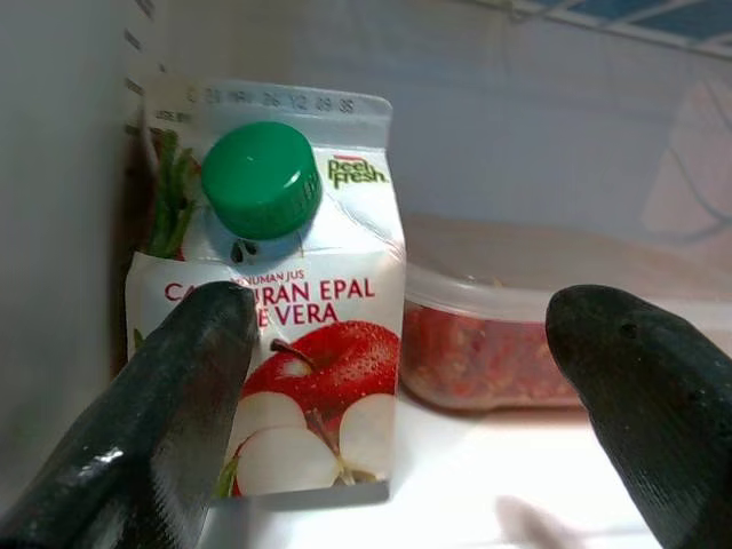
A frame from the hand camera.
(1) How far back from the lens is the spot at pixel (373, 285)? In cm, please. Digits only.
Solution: 10.7
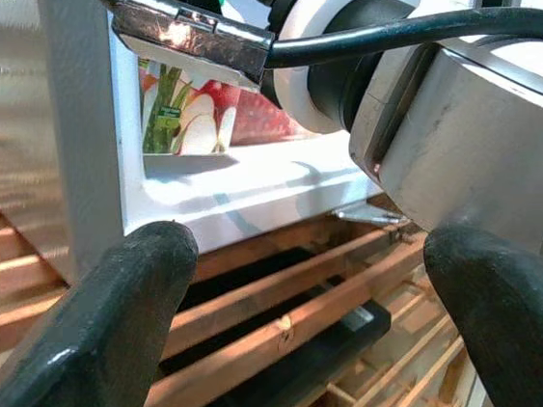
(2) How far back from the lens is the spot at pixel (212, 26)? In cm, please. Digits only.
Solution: 9.1
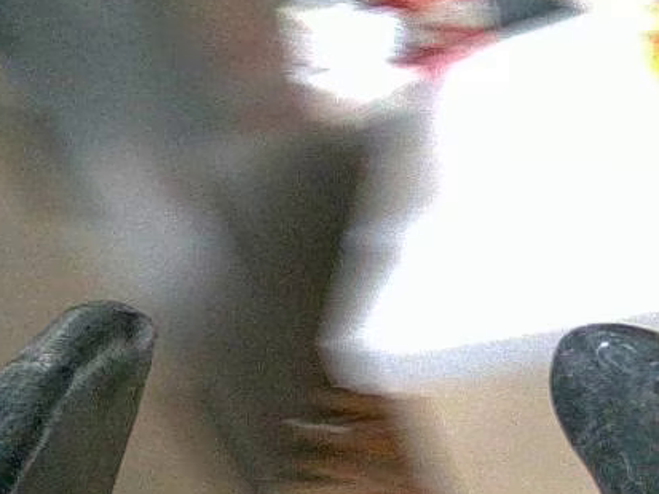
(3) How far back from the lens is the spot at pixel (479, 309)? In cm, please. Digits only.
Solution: 36.9
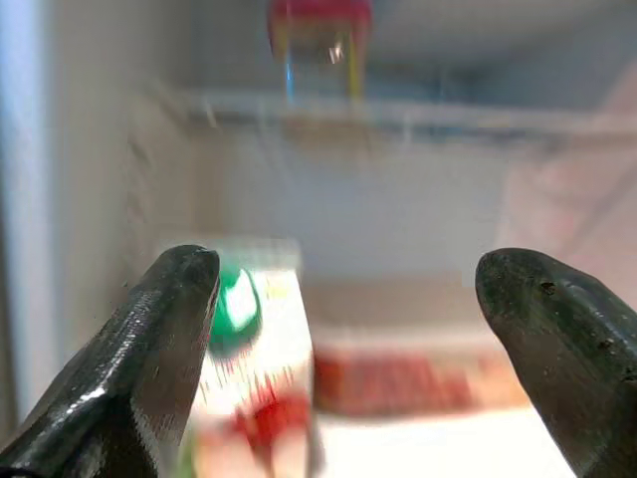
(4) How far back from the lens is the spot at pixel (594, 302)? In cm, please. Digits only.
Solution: 6.8
